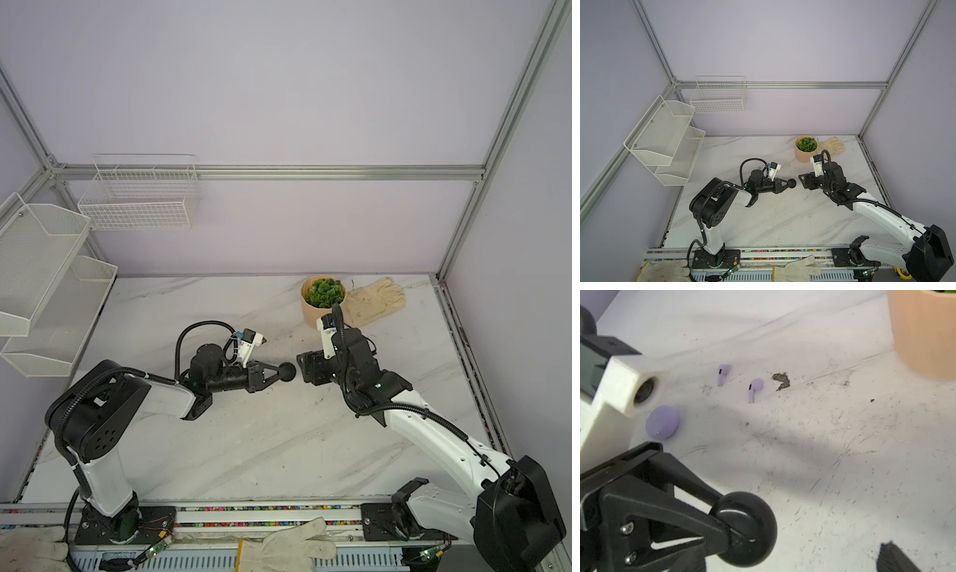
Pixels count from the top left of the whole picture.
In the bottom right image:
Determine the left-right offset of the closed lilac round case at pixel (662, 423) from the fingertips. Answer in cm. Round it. 18 centimeters to the left
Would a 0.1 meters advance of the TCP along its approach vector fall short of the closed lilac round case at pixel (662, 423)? yes
